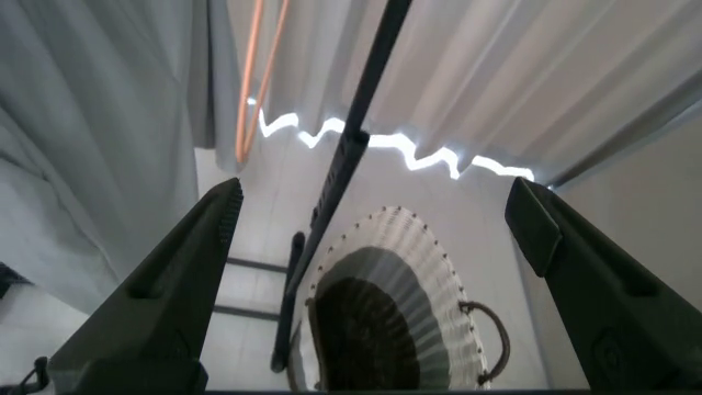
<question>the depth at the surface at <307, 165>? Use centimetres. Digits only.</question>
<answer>131.5</answer>
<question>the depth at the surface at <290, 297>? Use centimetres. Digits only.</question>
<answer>105.6</answer>
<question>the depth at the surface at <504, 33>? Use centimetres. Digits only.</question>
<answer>104.0</answer>
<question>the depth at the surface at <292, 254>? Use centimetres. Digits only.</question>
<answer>113.2</answer>
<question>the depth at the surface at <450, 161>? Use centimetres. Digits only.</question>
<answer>152.9</answer>
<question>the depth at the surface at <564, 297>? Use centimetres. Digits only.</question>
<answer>13.6</answer>
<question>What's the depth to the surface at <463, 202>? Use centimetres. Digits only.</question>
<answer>144.3</answer>
